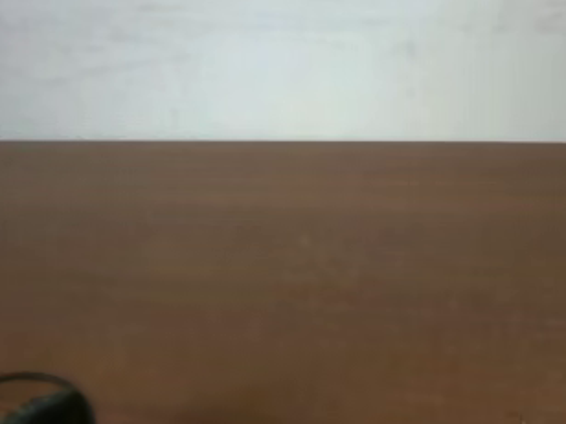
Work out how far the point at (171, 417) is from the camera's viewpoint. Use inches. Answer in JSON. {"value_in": 13.3}
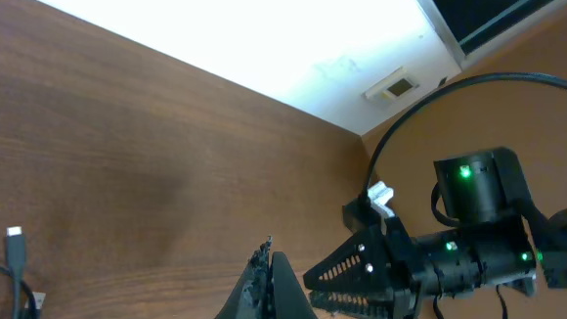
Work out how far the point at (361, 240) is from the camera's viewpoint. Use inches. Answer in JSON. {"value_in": 12.1}
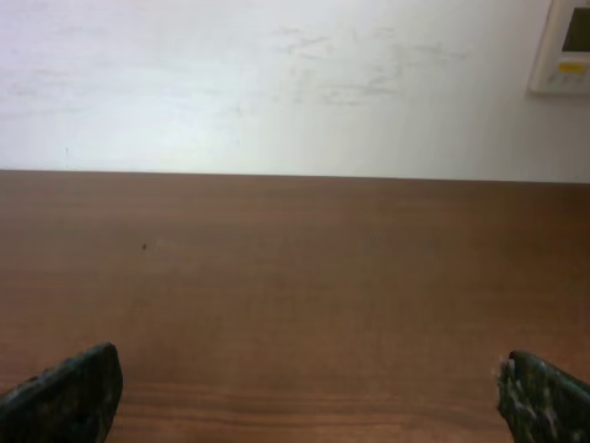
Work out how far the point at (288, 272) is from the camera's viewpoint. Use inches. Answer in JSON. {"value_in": 16.1}
